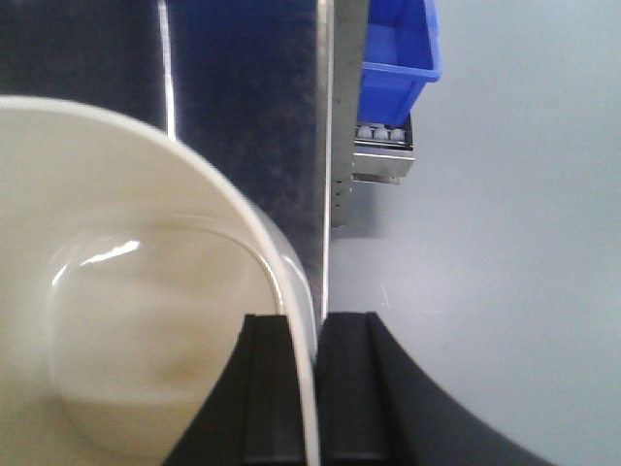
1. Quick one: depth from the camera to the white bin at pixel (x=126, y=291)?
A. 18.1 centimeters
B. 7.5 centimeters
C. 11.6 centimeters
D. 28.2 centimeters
A.
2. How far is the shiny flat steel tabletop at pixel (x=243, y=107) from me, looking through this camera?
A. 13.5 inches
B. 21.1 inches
A.
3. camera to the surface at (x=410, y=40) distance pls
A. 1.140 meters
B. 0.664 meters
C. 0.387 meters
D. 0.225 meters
A.
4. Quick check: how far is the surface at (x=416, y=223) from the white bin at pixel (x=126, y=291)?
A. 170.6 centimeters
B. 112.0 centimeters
B.
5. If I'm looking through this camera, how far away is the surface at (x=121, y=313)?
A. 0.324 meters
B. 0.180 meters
B.
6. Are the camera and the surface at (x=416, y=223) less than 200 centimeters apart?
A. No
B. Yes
B.
